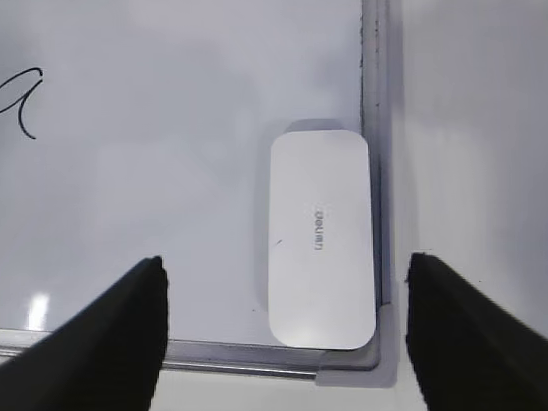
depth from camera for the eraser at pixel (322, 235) 28.6 cm
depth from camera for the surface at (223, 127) 34.8 cm
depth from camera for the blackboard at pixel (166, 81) 36.4 cm
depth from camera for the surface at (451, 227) 31.8 cm
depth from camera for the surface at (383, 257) 30.7 cm
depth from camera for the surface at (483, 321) 8.7 cm
